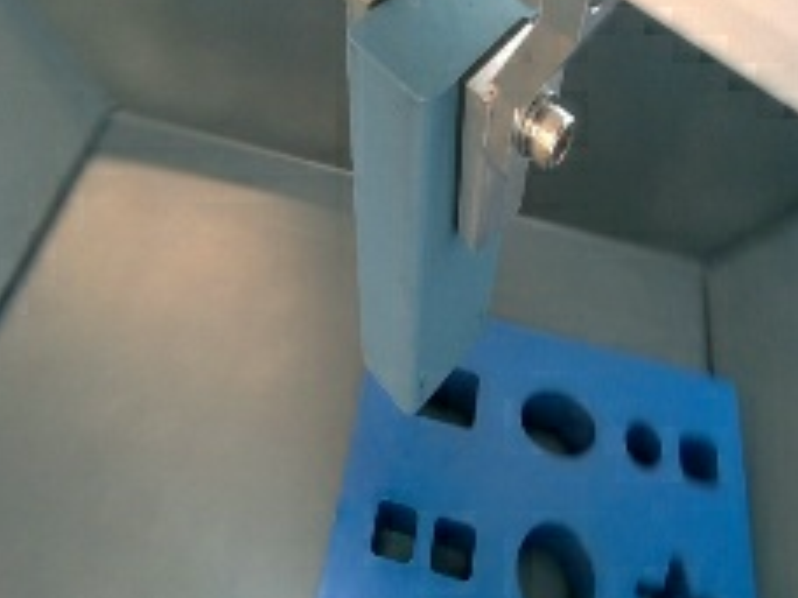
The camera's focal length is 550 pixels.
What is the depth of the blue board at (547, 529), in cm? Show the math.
True size ≈ 23.2 cm
Endpoints: (334, 529), (747, 529)
Size in the image = 747 − 334 = 413 px
Depth = focal length × true size ÷ size in the image = 550 × 23.2 ÷ 413 = 30.9 cm
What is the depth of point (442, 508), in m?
0.306
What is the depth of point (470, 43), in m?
0.118
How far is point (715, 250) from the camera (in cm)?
42.8
